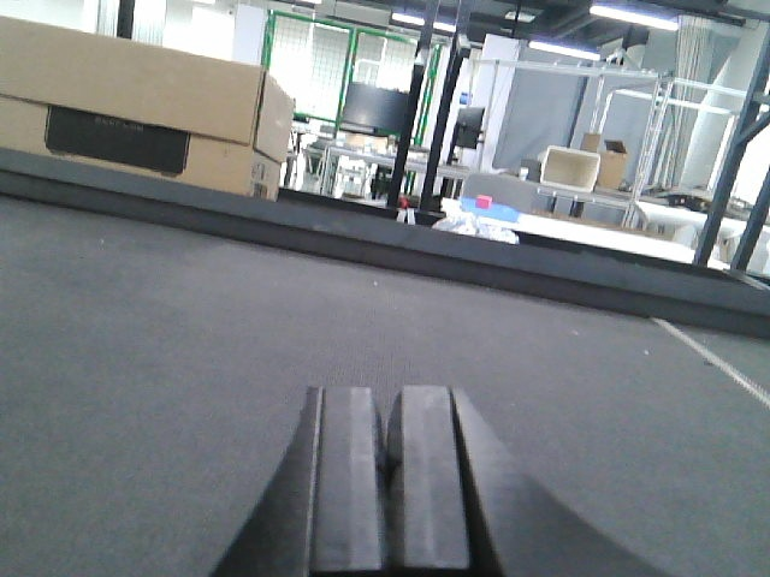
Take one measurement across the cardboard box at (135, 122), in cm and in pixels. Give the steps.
Real size ≈ 22.0 cm
Edge pixels: (126, 171), (151, 46)
Size in the image = √((151 - 126)² + (171 - 46)²) = 127 px
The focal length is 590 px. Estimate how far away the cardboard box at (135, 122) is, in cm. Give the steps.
Distance = focal length · real size / size in the image = 590 · 22.0 / 127 = 102.2 cm
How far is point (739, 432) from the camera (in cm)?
62.0
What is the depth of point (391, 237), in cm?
107.6
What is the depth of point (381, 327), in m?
0.754
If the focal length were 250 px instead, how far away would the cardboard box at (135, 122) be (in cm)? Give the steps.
Distance = focal length · real size / size in the image = 250 · 22.0 / 127 = 43.3 cm
